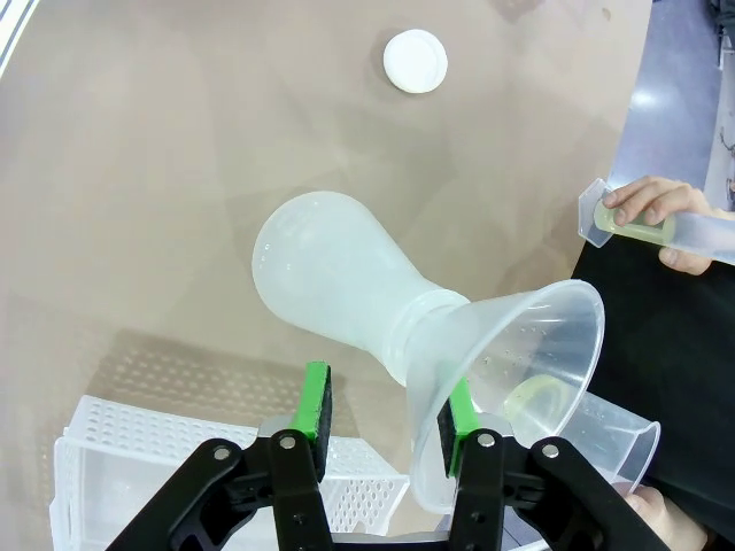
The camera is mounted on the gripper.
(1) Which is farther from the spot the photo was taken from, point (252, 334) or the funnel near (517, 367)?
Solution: point (252, 334)
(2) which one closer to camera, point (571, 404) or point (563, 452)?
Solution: point (563, 452)
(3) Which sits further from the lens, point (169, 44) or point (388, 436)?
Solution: point (388, 436)
